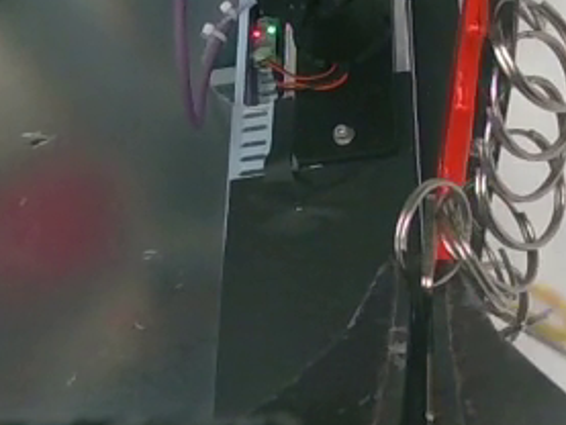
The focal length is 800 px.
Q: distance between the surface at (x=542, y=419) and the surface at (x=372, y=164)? Around 44.7cm
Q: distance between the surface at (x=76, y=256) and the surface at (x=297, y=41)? Around 20.7cm
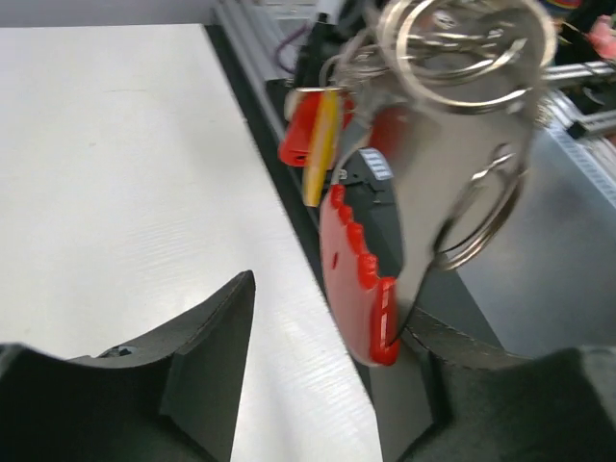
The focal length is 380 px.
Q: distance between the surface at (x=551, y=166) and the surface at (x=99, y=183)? Around 64.1cm
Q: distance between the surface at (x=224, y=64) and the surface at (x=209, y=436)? Around 54.8cm
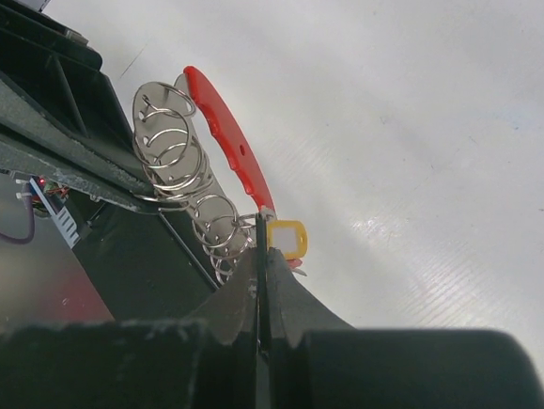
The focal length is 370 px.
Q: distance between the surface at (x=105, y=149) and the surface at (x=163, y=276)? Around 32.4cm
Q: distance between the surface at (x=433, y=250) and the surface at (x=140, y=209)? Around 29.5cm
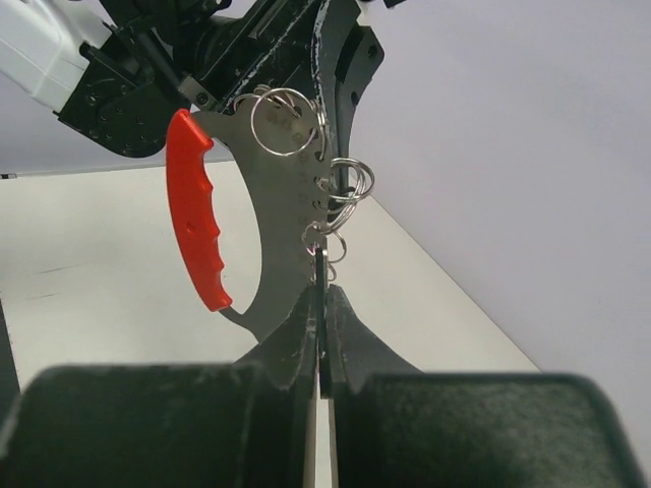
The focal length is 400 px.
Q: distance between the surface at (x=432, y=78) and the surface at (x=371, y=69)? Around 60.1cm
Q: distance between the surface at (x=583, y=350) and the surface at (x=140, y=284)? Around 70.4cm
